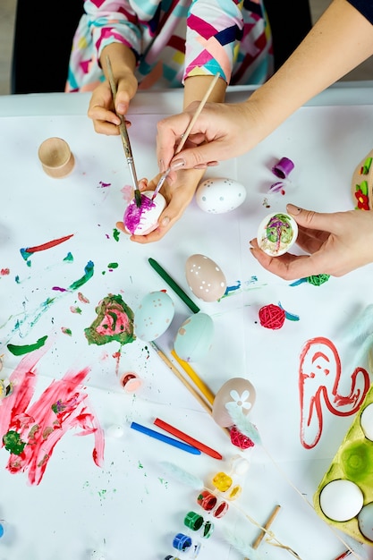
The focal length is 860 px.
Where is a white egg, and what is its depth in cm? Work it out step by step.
Location: (220, 195)
Endpoints: (196, 197), (245, 192)
Span in the image = √((245 - 196)² + (197 - 192)²) = 49 px
Real span ≈ 5.7 cm
Distance = focal length × real span / span in the image = 860 × 5.7 / 49 = 100.0 cm
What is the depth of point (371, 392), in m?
0.94
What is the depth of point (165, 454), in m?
0.94
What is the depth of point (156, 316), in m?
0.95
